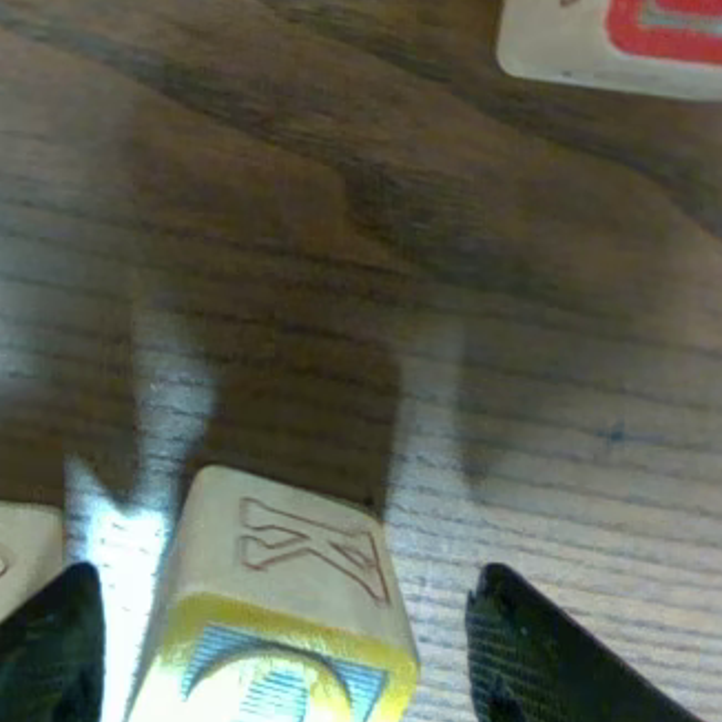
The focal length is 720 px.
Is the block at (282, 652) less than 1.2 inches away from the gripper tips or not?
A) Yes B) No
A
